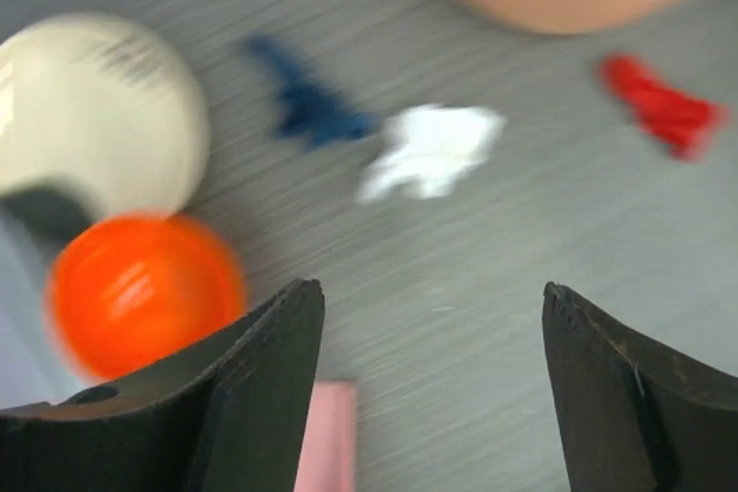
If the blue scrap at pixel (314, 109) stays put, which way does the orange bowl at pixel (143, 286) go to reach it, right or left? right
Is the white scrap at pixel (437, 144) on the right-hand or left-hand side of the orange bowl at pixel (143, 286) in this picture? right
In the image, to move the blue scrap at pixel (314, 109) to the orange bowl at pixel (143, 286), is the direction down or up? down
